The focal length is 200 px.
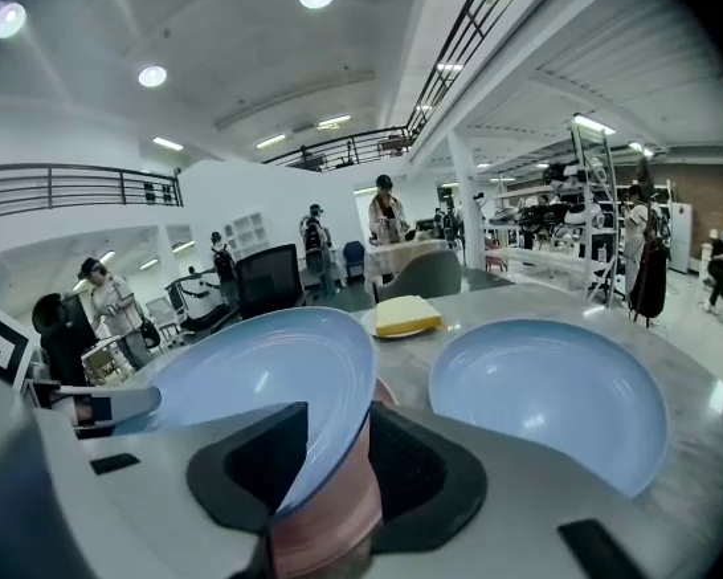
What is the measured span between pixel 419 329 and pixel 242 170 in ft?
15.259

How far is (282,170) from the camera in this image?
3506mm

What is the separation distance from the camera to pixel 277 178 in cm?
351.9

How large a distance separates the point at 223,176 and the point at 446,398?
4963mm

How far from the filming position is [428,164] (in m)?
4.715

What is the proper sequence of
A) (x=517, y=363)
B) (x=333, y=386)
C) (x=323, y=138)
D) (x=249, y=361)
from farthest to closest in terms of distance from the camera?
(x=323, y=138)
(x=517, y=363)
(x=249, y=361)
(x=333, y=386)

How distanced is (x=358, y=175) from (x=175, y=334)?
5395 millimetres

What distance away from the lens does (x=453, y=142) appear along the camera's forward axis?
2.721m

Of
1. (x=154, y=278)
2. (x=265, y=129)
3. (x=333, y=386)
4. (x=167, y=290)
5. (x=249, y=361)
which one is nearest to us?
(x=333, y=386)

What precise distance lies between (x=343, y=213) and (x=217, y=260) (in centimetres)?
247.7

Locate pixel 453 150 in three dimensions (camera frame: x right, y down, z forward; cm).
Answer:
(151.1, -224.5, 280.6)

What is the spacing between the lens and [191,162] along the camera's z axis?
4.708 meters

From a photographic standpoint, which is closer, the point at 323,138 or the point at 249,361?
the point at 249,361

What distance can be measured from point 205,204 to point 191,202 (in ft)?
1.466

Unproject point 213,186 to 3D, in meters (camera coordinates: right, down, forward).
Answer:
(-3.034, -2.258, 3.344)

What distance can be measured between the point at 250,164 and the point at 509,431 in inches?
188.81

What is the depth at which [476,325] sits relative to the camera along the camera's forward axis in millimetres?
320

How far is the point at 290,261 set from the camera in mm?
1241

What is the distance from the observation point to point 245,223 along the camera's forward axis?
357.0 centimetres

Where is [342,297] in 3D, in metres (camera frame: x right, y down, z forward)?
(-0.313, 0.129, 3.269)

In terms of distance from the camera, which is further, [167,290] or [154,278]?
[154,278]

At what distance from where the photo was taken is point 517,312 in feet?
1.079

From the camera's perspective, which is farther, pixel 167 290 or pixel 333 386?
pixel 167 290
